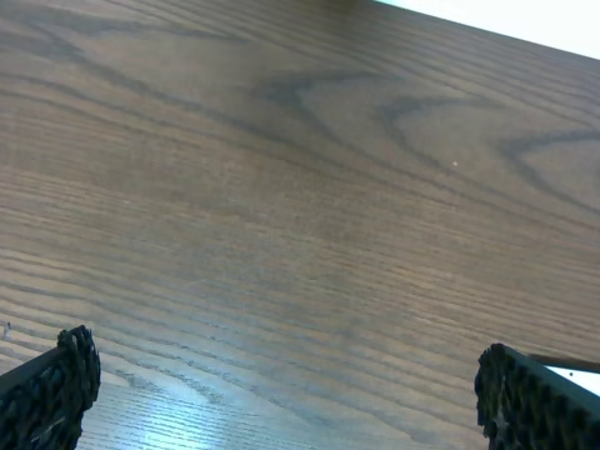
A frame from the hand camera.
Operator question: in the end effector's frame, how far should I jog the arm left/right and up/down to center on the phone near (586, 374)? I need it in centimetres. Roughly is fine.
right 24 cm; down 18 cm
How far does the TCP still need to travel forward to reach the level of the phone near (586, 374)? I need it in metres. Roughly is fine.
approximately 0.17 m
